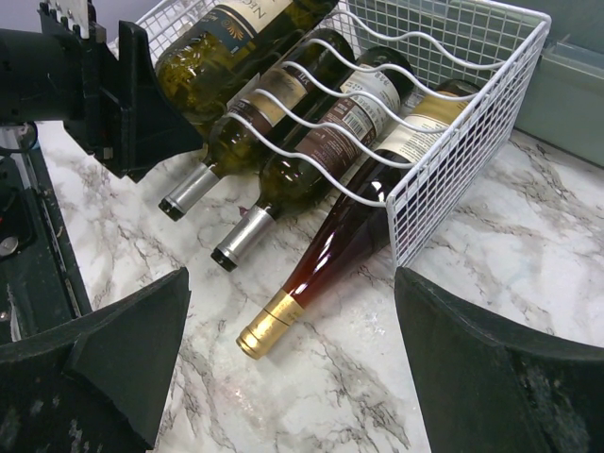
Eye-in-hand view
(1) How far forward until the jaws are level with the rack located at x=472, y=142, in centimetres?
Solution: 16.3 centimetres
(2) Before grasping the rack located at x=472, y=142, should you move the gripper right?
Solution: yes
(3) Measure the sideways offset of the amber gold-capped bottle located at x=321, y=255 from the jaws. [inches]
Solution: 0.8 inches right
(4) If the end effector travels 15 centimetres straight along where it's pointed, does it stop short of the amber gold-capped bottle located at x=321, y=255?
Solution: no
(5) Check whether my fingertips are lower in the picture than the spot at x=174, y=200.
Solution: yes
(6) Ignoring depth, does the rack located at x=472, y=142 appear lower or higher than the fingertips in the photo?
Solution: higher
